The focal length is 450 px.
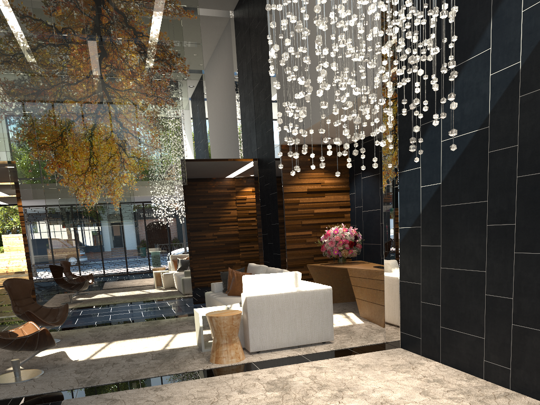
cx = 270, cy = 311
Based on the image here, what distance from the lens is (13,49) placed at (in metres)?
6.78

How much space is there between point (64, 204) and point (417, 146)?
556 cm

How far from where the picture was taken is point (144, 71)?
7.38 meters

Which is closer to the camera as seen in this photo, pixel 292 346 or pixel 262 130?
pixel 292 346

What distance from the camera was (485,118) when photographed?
138 inches

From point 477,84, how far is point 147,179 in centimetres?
551

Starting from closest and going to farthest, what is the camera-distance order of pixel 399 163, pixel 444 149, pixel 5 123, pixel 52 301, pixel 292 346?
1. pixel 444 149
2. pixel 399 163
3. pixel 292 346
4. pixel 5 123
5. pixel 52 301

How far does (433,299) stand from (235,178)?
8616 mm

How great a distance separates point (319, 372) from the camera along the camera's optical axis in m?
4.30

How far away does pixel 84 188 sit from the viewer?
735 centimetres

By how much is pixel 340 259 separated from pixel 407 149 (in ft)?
10.2

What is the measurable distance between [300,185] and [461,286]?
4639mm

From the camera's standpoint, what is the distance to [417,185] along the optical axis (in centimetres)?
439

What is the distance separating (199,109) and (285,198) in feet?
8.29

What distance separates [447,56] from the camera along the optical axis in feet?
12.6

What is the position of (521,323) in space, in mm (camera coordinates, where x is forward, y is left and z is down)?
(3407, -1887, 88)

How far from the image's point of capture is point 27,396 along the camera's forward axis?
4.15m

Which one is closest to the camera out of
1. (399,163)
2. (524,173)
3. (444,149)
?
(524,173)

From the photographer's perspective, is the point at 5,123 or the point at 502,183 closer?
the point at 502,183

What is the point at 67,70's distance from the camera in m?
7.04

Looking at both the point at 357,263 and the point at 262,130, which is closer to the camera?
the point at 357,263

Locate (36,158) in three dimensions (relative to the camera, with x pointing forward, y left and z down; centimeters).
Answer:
(708, 364, -239)

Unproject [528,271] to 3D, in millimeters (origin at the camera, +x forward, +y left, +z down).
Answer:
(3299, -1877, -290)
